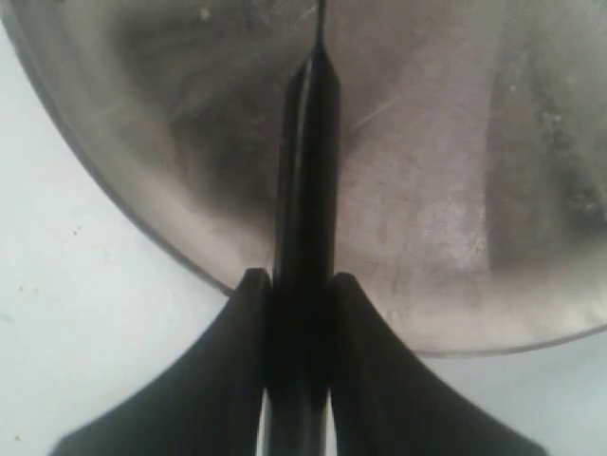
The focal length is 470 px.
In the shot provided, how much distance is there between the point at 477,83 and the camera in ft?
0.452

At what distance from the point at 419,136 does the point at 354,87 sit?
0.025m

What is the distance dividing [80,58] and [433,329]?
0.446 ft

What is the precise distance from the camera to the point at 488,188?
0.486 feet

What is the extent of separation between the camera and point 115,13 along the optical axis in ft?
0.399

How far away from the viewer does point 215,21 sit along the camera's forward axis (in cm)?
12.5

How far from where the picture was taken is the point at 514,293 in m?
0.159

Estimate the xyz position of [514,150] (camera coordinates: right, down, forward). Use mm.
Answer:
(66, -18, 145)

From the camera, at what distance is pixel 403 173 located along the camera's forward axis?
0.473 feet

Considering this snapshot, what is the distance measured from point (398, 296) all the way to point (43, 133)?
0.395 ft

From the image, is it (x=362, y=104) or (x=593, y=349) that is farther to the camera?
(x=593, y=349)

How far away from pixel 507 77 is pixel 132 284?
0.134 m

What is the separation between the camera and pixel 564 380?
193mm

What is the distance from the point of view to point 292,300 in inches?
4.61

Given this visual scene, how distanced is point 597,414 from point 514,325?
0.083 m

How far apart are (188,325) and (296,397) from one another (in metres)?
0.064

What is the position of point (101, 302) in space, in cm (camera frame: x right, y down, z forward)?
(-6.7, 3.1, 15.6)

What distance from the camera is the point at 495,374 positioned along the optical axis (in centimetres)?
18.5

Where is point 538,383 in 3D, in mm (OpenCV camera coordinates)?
(96, 71, 191)
